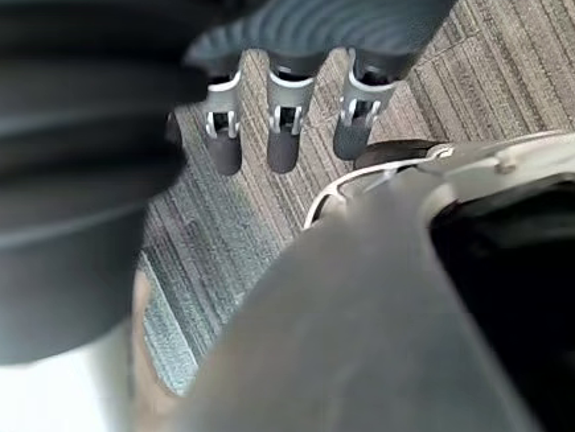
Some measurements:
**For this image, determine the depth of point (406, 42). Tell me briefly.**
10.1cm or so.

**For this image, determine the depth of point (417, 282). Tell me briefly.**
11.8cm or so.

**For this image, determine the depth of point (235, 279). Tell me briefly.**
61.6cm or so.

**For this image, determine the depth of point (331, 297). Tell me briefly.**
11.5cm or so.

**For this image, determine the depth of point (306, 419). Tell me briefly.**
7.9cm or so.

**For this image, determine the depth of point (454, 373). Tell me briefly.**
9.1cm or so.

**Guess how far point (27, 396) is from the lens. Tell me briefly.**
6.1cm from the camera.

**Report the point-to-point distance between point (306, 419) and point (235, 279). Tell me briefly.**
Estimated: 54.7cm.

